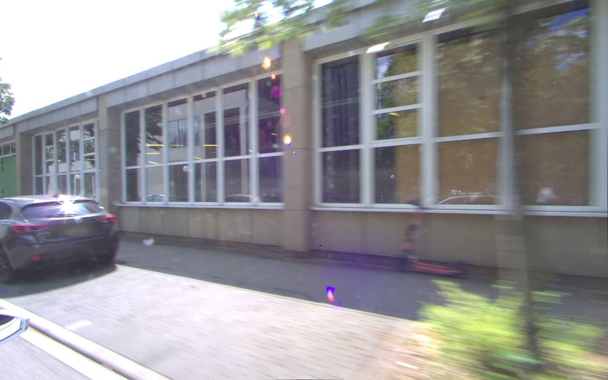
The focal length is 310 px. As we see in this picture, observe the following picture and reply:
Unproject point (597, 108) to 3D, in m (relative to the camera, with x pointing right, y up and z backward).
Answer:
(4.19, 1.20, -4.44)

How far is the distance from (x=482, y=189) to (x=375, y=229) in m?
1.97

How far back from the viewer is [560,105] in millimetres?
4722

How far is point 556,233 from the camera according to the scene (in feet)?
15.1

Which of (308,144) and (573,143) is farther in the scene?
(308,144)

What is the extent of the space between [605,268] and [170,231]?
9.56 m

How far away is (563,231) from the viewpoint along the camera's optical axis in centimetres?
452

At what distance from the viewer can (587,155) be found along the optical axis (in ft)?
15.1

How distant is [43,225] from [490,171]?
7630mm

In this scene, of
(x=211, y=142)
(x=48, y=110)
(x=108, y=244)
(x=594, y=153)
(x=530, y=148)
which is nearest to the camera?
(x=530, y=148)

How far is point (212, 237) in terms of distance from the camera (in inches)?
328

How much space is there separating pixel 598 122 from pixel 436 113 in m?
2.18

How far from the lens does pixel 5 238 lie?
16.8 ft

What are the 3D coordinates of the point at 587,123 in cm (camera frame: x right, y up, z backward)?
(417, 102, -458)

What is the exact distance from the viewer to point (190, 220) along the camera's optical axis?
884 cm

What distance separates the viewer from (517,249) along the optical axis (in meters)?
4.81

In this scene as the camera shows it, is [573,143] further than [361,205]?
No

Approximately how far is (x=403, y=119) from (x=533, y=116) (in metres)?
3.98

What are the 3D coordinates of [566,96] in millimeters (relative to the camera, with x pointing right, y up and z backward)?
(3959, 1437, -4694)

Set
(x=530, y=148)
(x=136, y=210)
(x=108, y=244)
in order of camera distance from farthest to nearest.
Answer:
(x=136, y=210) → (x=108, y=244) → (x=530, y=148)

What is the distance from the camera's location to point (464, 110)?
5416 mm

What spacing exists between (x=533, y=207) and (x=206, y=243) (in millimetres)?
7804

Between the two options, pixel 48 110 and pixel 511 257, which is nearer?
pixel 511 257
